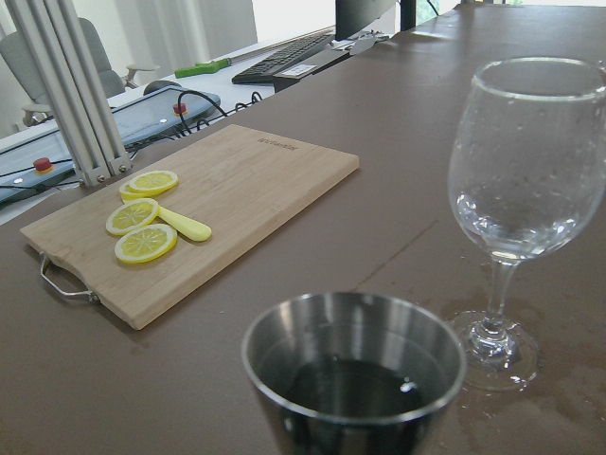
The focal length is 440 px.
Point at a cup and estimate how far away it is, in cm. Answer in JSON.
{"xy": [352, 372], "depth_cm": 21.3}
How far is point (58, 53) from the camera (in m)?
0.50
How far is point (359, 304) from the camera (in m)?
0.22
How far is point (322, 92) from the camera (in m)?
0.80
